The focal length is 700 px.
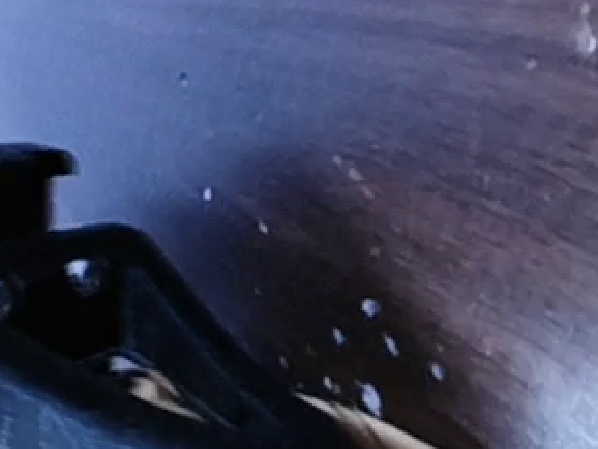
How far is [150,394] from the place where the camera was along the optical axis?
0.370 feet

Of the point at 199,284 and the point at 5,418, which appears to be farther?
the point at 199,284

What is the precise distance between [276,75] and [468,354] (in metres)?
0.063

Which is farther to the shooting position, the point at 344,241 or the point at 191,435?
the point at 344,241

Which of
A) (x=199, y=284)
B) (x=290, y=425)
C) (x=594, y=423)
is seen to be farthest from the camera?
(x=199, y=284)

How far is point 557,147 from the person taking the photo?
8.1 cm

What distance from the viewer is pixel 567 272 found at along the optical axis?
0.081 metres

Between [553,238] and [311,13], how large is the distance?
61mm

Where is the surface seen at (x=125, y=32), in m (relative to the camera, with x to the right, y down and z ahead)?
(-0.049, -0.053, 0.186)

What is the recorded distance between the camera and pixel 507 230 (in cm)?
8.9

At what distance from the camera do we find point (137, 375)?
0.121 m

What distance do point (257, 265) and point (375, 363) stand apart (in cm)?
3.6

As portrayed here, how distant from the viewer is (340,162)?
0.378ft

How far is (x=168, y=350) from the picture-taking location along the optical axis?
0.123 metres

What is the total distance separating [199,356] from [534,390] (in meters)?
0.057

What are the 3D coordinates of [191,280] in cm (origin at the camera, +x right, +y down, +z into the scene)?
(-2.5, 1.3, 16.1)

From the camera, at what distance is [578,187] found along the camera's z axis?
7.9cm

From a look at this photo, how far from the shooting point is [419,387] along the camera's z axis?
0.341ft

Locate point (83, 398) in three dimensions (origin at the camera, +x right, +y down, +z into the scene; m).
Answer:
(-0.030, 0.023, 0.091)

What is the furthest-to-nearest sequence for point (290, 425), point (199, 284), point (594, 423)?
point (199, 284) > point (290, 425) > point (594, 423)

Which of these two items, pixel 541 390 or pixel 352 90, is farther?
pixel 352 90
